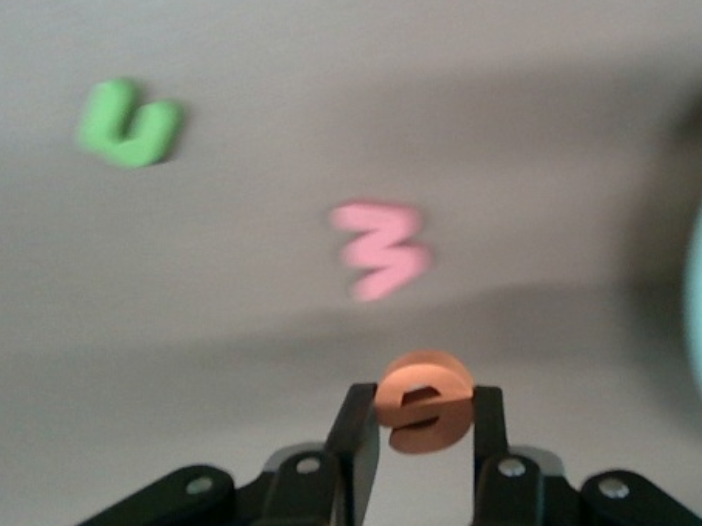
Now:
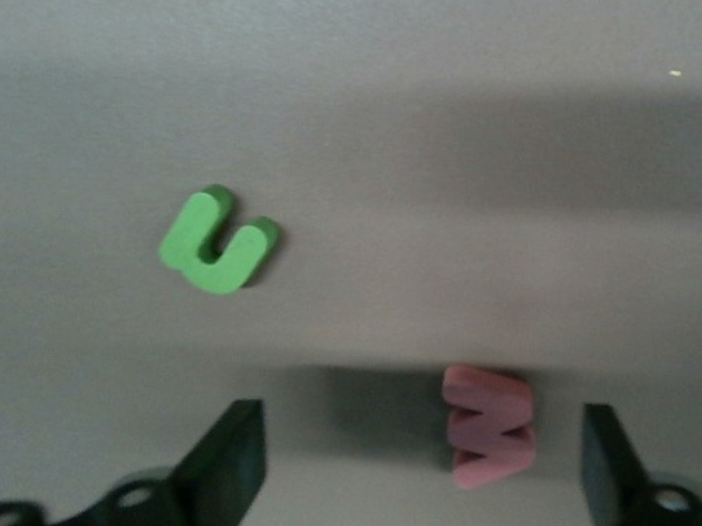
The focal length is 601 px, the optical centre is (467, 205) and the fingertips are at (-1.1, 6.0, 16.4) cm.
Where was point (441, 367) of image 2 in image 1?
[331, 205]
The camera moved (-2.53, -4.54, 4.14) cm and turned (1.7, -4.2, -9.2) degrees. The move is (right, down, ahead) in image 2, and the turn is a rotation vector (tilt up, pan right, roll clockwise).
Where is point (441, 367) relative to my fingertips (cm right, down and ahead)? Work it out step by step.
In image 1: (331, 205)
Lens distortion: small
With the camera's turn undone = (331, 205) rotated by (-1.7, 4.2, 9.2) degrees = (377, 205)
Parallax in y = 205 - 367 = -162 px
Pixels from centre = 205 - 205 = 0 px
Depth = (focal length × move down - pixels from centre × move ahead) / parallax = (601 × (-4.54) - 0 × 4.14) / (-162) = (-2728.54 - 0) / (-162) = -2728.54 / (-162) = 16.8 cm
Right of the camera = (x - centre x) × depth / focal length = (441 - 467) × 16.8 / 601 = -0.7 cm
Down from the camera = (y - centre y) × depth / focal length = (367 - 205) × 16.8 / 601 = 4.5 cm
Offset = (right, down, depth) - fingertips = (-0.7, 4.5, 16.8) - (-1.1, 6.0, 16.4) = (0.4, -1.5, 0.4) cm
If I closed now, would that point be between the fingertips? maybe
